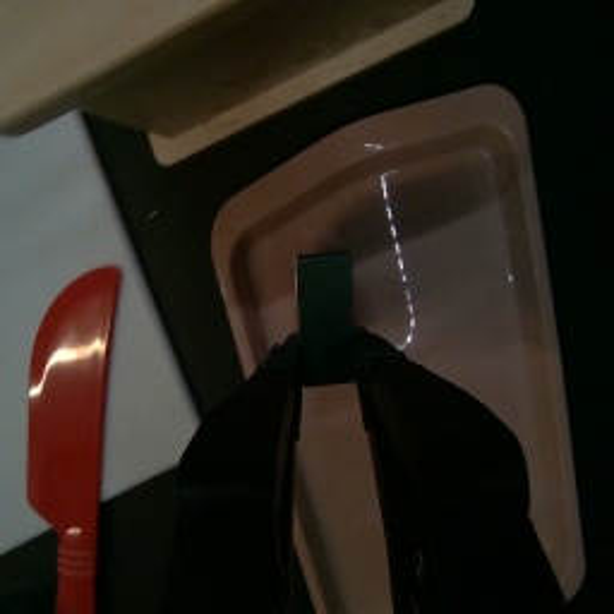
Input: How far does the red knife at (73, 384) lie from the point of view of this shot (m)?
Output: Roughly 0.192 meters
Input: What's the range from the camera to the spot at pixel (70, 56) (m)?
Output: Roughly 0.072 meters
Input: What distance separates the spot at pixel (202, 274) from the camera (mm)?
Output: Roughly 187 millimeters
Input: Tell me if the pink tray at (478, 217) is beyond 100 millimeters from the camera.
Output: Yes
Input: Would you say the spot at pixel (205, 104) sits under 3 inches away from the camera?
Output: No
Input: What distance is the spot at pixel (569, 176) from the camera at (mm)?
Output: Roughly 176 millimeters
